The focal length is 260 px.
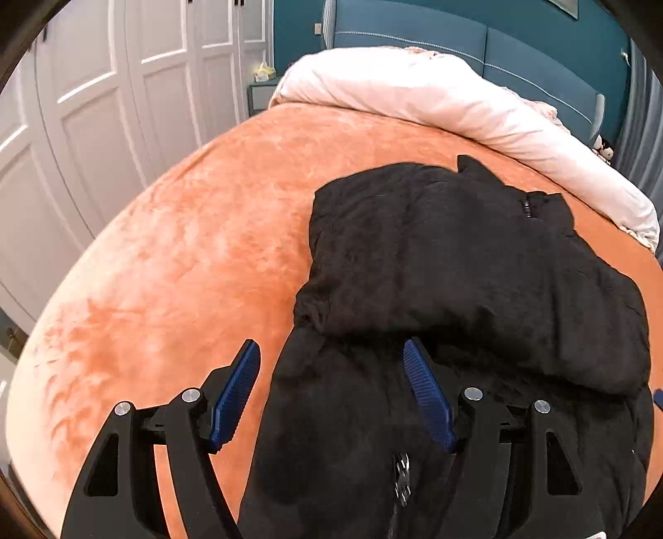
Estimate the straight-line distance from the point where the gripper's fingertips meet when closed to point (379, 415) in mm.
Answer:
67

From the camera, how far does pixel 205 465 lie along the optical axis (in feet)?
0.15

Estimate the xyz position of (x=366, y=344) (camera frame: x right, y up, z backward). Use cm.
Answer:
(2.5, -4.7, -17.8)

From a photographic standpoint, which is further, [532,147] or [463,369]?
[532,147]

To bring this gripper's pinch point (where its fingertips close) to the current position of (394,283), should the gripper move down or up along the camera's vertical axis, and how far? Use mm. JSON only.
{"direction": "up", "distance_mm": 32}

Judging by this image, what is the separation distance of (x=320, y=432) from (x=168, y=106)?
4.307 feet

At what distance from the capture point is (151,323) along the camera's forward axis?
7.99 inches

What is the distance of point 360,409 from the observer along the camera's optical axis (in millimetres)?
153

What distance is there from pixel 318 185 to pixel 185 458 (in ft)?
1.18

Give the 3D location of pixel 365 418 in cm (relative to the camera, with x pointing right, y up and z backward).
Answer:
(2.2, -9.1, -14.9)

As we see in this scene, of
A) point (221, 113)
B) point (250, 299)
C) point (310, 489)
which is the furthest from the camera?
point (221, 113)

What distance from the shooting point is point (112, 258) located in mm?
249

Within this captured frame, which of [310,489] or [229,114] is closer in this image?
[310,489]

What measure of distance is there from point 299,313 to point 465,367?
0.442ft

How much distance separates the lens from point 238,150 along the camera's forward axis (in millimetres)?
439

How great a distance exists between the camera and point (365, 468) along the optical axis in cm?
12.7

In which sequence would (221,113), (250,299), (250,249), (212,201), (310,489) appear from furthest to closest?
(221,113) → (212,201) → (250,249) → (250,299) → (310,489)

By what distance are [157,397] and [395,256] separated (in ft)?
0.73

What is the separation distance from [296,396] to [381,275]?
102 mm

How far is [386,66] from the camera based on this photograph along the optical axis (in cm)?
55.1

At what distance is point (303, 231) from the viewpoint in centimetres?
29.0

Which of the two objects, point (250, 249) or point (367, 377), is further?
point (250, 249)

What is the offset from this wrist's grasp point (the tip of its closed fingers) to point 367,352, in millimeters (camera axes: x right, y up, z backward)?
(26, -18, -48)

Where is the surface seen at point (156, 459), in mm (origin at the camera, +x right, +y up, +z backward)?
(-138, -142, -127)

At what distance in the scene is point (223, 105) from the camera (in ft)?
3.68

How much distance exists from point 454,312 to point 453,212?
0.09 m

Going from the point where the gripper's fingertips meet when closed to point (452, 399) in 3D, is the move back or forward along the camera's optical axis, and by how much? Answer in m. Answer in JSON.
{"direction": "back", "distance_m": 0.060}
